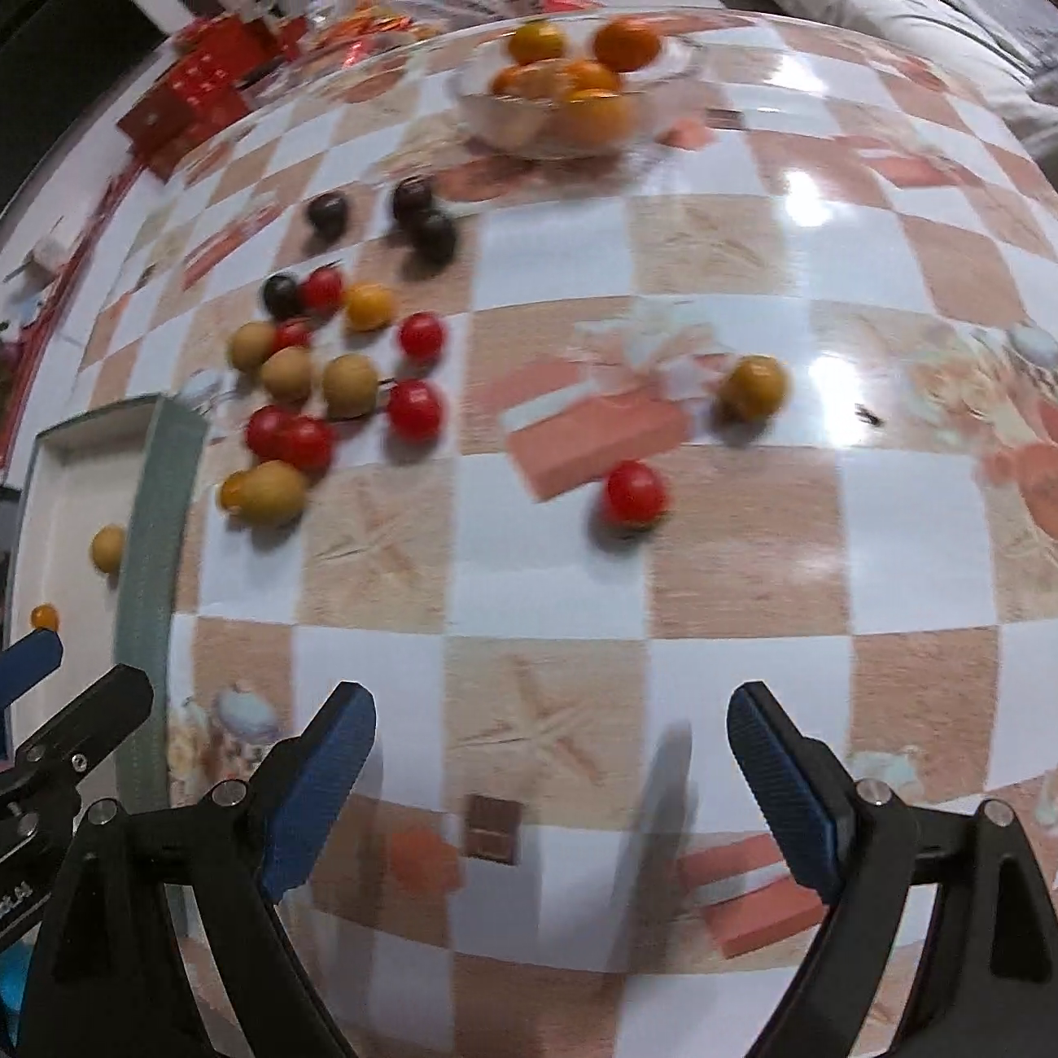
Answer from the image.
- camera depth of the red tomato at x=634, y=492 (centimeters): 14
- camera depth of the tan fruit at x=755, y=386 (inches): 6
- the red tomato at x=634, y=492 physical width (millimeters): 19
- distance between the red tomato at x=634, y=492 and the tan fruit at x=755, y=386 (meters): 0.05
